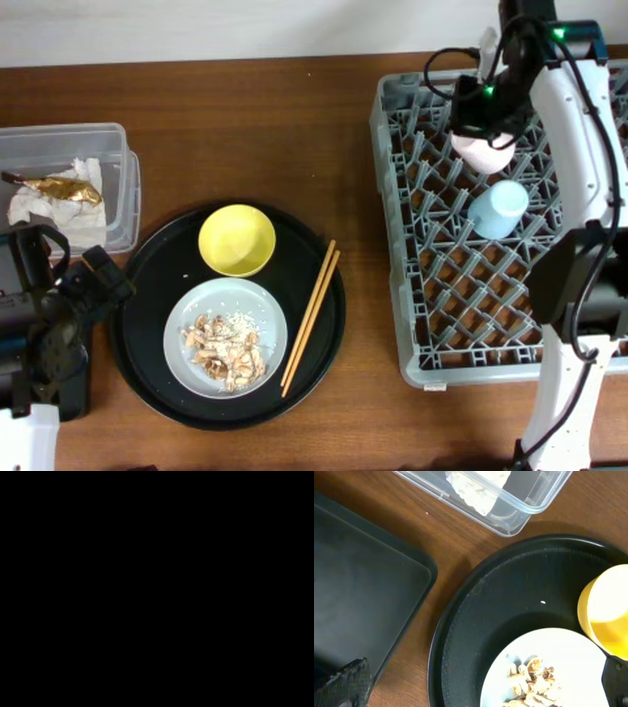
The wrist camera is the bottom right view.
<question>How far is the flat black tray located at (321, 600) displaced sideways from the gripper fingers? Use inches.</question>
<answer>left by 8.0 inches</answer>
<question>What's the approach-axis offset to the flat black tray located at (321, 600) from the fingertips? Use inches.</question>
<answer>7.0 inches</answer>
